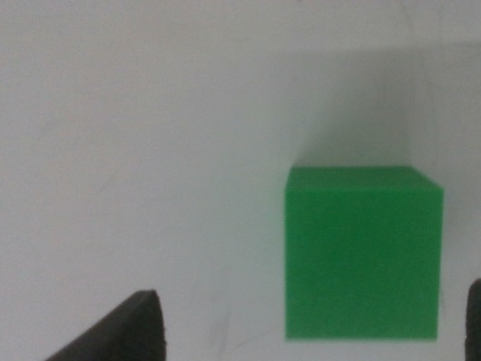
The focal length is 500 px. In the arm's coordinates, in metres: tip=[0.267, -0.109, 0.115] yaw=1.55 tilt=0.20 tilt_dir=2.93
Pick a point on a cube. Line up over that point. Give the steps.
Cube: pixel (361, 252)
Going straight down, the gripper lands at: (311, 276)
Offset right in the image: about 0.016 m
Offset up in the image: about 0.007 m
Image right, in the arm's axes = (cos(yaw), sin(yaw)) = (cos(1.55), sin(1.55)) = (0.021, 1.000)
Image up, in the arm's axes = (-sin(yaw), cos(yaw)) = (-1.000, 0.021)
Move = offset right * image right + offset up * image up = 0.016 * (0.021, 1.000) + 0.007 * (-1.000, 0.021) = (-0.007, 0.016) m
Target = tip + move = (0.267, -0.109) + (-0.007, 0.016) = (0.260, -0.093) m
Length of the move = sqrt((-0.007)^2 + 0.016^2) = 0.017 m
Lined up before the move (within 0.02 m)? 0.017 < 0.02, so yes
